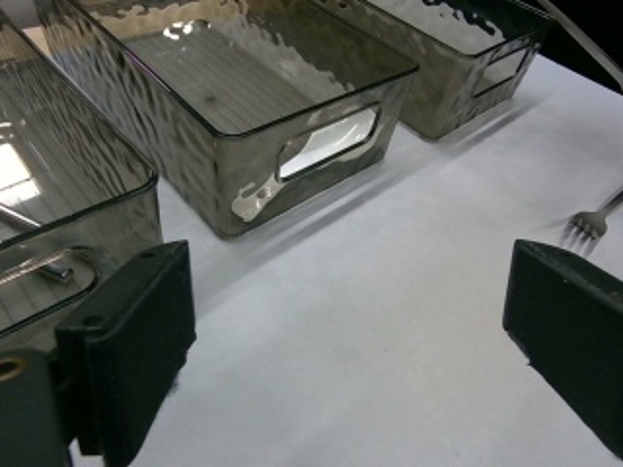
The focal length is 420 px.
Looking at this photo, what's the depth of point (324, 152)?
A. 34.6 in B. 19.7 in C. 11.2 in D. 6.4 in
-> C. 11.2 in
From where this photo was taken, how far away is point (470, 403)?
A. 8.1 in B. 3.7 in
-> A. 8.1 in
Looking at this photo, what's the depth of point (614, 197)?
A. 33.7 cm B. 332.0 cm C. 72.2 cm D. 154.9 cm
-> A. 33.7 cm
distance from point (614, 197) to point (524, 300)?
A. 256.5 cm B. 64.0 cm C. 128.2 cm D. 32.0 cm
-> D. 32.0 cm
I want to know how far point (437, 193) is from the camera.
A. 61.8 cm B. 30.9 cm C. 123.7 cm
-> B. 30.9 cm
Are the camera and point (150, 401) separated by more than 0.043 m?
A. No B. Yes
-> B. Yes
